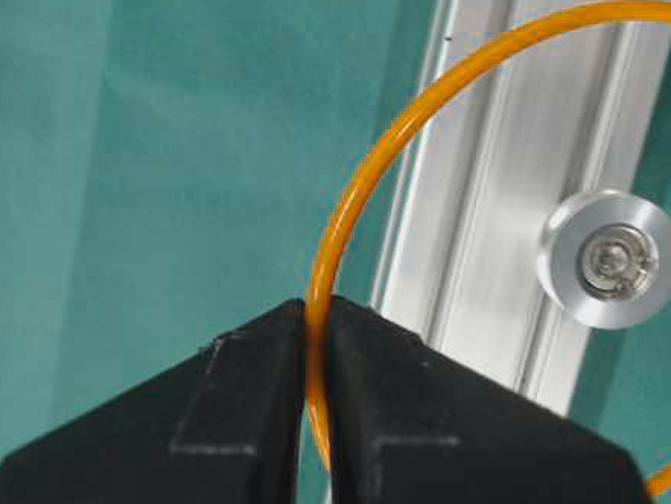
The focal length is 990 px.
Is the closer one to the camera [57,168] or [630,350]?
[57,168]

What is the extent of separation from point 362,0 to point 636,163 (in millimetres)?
89

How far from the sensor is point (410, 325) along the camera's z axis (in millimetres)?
277

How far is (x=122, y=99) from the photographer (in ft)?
0.937

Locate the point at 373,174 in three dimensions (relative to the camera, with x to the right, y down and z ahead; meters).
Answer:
(0.006, -0.012, 0.159)

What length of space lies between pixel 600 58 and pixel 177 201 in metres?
0.126

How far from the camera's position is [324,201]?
296 millimetres

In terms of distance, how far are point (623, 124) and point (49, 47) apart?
0.528 feet

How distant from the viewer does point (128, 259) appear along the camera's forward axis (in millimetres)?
296

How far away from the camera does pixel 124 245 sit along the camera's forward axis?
29.5 centimetres

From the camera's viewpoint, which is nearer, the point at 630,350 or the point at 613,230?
the point at 613,230

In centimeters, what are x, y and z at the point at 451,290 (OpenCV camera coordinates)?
(3.2, 1.1, 27.7)

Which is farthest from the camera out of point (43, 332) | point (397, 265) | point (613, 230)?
point (43, 332)

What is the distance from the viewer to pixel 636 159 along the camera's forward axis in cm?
27.2

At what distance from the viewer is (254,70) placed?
286 millimetres

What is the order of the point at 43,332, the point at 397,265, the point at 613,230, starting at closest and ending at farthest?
the point at 613,230, the point at 397,265, the point at 43,332

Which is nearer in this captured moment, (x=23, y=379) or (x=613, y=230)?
(x=613, y=230)

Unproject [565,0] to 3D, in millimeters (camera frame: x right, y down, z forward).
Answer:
(60, -66, 262)

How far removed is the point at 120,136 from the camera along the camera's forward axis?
0.944ft

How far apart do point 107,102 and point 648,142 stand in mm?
162

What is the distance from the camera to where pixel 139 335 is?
30.1 centimetres

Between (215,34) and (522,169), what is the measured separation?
95 millimetres

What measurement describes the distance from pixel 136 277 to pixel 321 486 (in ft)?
0.294
